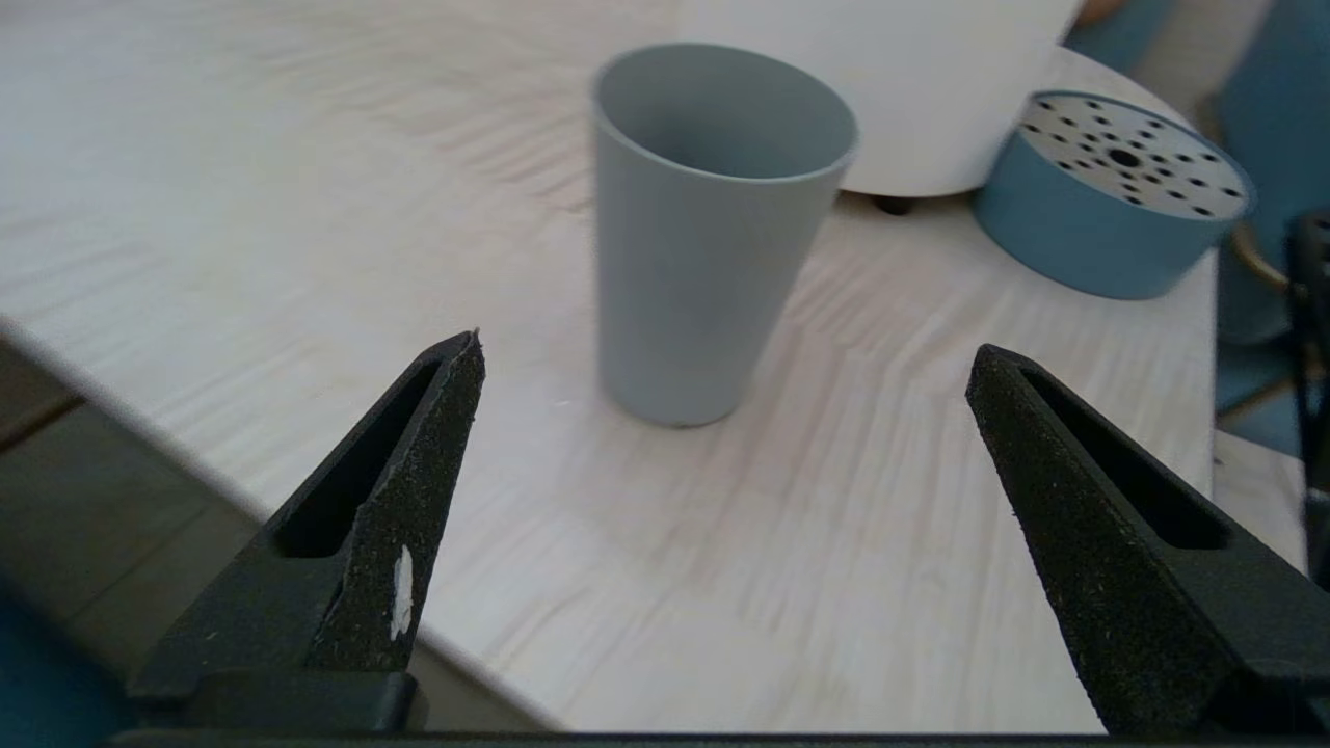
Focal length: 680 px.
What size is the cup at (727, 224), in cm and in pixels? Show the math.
Real size ≈ 12.7 cm
Edge pixels: (724, 47), (731, 412)
Size in pixels = √((731 - 724)² + (412 - 47)²) = 365 px
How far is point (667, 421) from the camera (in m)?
0.26
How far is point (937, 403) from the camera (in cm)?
28.3
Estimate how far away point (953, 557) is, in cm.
23.5
